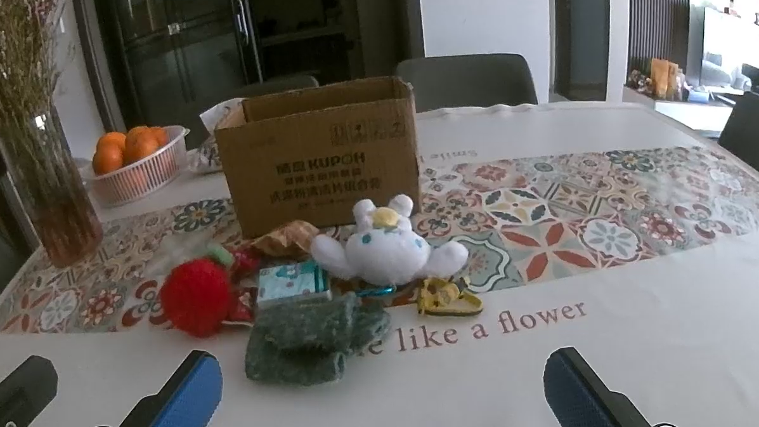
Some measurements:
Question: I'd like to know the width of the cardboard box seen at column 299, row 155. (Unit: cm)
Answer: 22.7cm

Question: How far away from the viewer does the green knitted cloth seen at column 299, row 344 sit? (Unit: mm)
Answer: 296mm

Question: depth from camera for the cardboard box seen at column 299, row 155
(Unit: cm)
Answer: 42.9cm

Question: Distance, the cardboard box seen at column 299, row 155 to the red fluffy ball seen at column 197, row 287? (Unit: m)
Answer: 0.187m

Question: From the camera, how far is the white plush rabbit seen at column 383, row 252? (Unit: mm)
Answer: 357mm

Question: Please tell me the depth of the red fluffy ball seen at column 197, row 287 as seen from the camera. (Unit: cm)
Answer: 33.0cm

